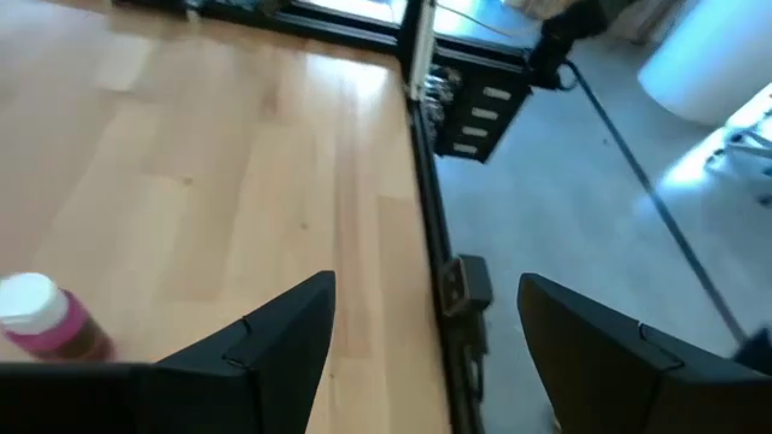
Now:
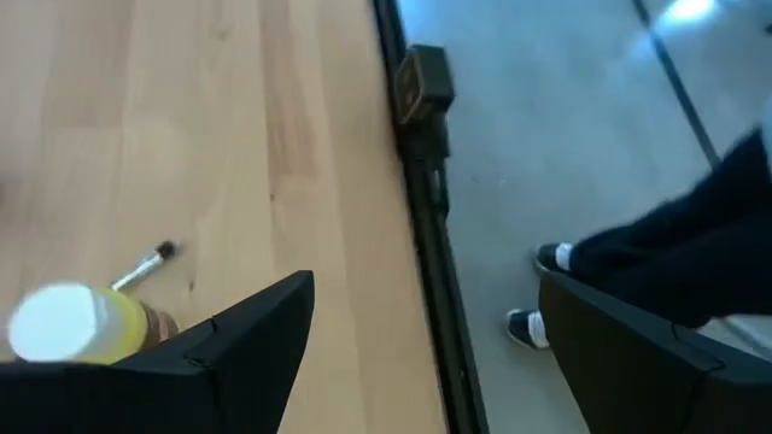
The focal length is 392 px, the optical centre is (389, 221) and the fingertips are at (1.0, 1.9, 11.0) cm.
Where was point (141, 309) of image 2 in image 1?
out of view
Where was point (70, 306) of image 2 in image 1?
out of view
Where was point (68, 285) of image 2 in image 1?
out of view
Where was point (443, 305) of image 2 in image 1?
out of view
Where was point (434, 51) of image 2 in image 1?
[476, 261]
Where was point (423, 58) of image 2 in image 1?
[468, 267]
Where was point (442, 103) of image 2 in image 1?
[482, 304]
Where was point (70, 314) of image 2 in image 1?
out of view
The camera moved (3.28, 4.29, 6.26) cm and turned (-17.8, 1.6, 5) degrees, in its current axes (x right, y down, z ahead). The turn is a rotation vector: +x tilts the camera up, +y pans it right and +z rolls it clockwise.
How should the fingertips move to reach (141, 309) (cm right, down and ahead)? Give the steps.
Same point in image 1: out of view, so can't triangulate
Estimated depth: about 17.0 cm
Right of the camera: about -10.9 cm
Down from the camera: about 3.9 cm
Offset = (right, down, depth) - fingertips = (-10.9, 3.9, 17.0) - (1.0, 1.9, 11.0) = (-11.9, 2.0, 6.0) cm
Between the fingers? no
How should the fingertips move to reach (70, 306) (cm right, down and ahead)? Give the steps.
Same point in image 1: out of view, so can't triangulate
Estimated depth: about 13.5 cm
Right of the camera: about -11.2 cm
Down from the camera: about 3.0 cm
Offset = (right, down, depth) - fingertips = (-11.2, 3.0, 13.5) - (1.0, 1.9, 11.0) = (-12.2, 1.1, 2.5) cm
Between the fingers? no
